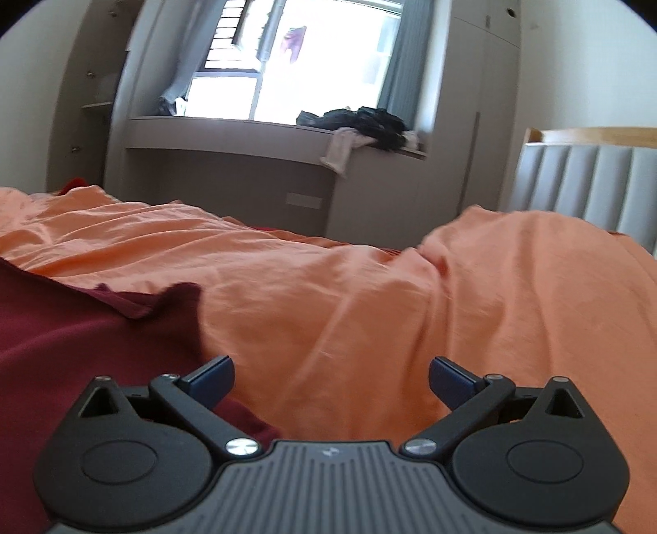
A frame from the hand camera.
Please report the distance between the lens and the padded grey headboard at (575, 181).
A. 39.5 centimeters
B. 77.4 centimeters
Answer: B. 77.4 centimeters
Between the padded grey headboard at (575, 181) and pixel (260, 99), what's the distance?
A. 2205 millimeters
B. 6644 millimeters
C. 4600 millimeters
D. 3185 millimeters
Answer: A. 2205 millimeters
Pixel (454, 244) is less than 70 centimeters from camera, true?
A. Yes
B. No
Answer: A. Yes
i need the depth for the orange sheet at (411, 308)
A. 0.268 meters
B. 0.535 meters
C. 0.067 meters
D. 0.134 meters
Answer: A. 0.268 meters
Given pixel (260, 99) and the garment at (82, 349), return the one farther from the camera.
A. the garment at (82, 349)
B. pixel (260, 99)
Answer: B. pixel (260, 99)
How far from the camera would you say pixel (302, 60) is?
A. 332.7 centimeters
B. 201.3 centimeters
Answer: B. 201.3 centimeters
